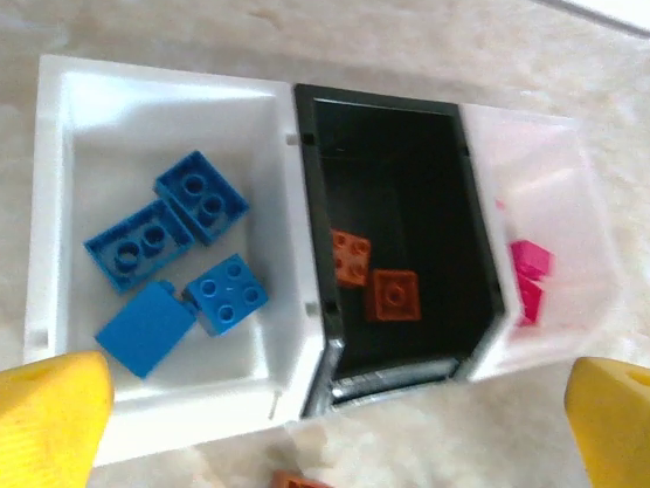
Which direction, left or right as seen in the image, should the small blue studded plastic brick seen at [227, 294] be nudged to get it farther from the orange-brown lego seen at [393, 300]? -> Left
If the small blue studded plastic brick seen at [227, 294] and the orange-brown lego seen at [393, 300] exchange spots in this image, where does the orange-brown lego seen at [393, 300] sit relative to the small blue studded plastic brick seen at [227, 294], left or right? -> Left
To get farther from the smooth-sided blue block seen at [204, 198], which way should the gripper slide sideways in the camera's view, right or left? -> Right
